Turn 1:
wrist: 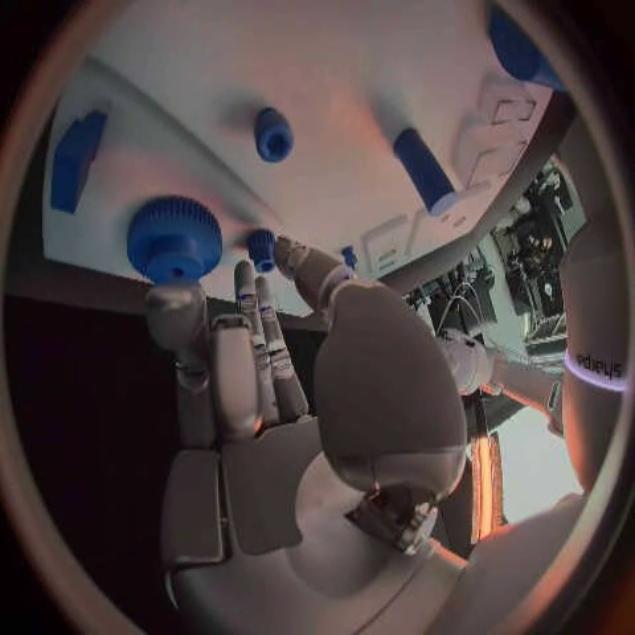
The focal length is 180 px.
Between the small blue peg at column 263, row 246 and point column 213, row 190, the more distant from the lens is the small blue peg at column 263, row 246.
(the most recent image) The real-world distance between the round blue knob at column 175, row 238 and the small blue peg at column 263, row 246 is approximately 59 mm.
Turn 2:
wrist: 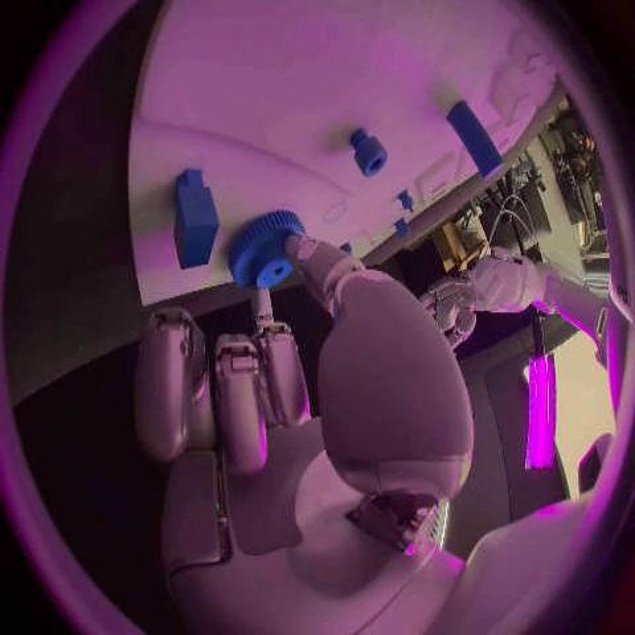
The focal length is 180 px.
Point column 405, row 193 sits 179 mm from the camera.
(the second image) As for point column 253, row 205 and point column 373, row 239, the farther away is point column 373, row 239.
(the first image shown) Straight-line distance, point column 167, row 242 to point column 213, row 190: 36 mm.
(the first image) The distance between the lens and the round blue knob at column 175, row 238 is 81 mm.
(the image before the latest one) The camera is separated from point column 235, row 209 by 94 mm.
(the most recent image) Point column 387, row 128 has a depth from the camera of 75 mm.
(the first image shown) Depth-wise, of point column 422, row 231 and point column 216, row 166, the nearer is point column 216, row 166.
